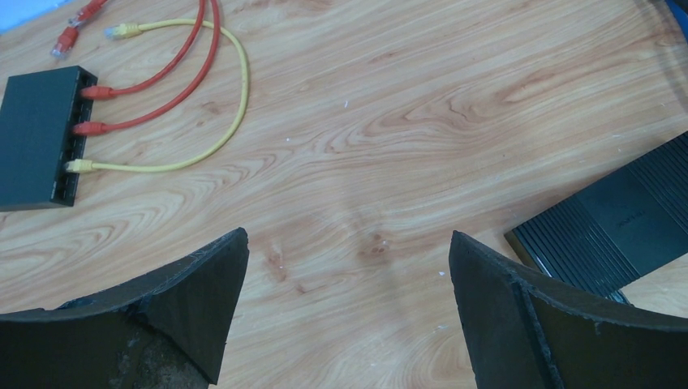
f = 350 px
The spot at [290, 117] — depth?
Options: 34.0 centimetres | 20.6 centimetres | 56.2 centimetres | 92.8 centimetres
34.0 centimetres
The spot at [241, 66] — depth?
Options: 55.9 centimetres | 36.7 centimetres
36.7 centimetres
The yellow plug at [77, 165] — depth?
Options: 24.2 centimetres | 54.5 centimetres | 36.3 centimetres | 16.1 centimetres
36.3 centimetres
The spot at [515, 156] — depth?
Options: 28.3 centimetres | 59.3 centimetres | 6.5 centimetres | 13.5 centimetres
28.3 centimetres
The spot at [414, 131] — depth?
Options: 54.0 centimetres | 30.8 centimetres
30.8 centimetres
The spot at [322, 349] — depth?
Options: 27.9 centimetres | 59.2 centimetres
27.9 centimetres
